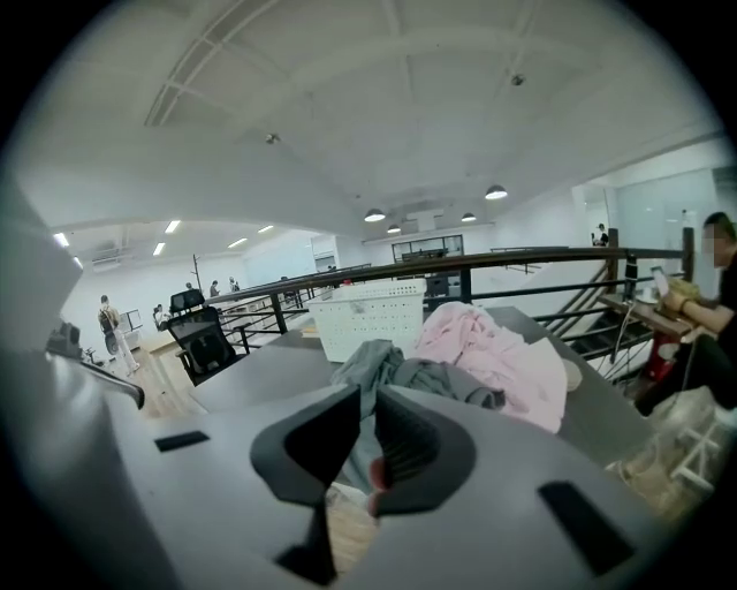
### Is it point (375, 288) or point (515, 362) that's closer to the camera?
The nearer one is point (515, 362).

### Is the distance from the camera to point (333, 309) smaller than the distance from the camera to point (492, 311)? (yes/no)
Yes.

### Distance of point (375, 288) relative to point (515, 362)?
Looks like 525 millimeters.

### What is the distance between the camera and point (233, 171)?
Estimated at 1902 millimeters.

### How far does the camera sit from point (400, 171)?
Roughly 3771 millimeters.

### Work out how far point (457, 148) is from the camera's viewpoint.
It's 2892 millimeters away.

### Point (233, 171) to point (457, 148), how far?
I'd say 4368 millimeters.

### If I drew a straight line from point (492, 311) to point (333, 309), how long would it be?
My estimate is 733 millimeters.

